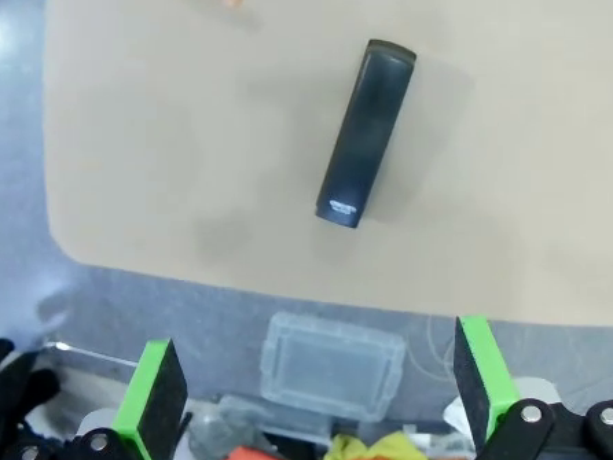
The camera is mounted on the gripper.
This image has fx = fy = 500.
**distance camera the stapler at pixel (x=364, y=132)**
287mm

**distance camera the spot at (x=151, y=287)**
1456mm

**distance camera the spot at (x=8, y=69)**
1291mm

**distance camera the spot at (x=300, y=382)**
1493mm

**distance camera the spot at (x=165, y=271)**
384mm

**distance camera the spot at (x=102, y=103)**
346mm

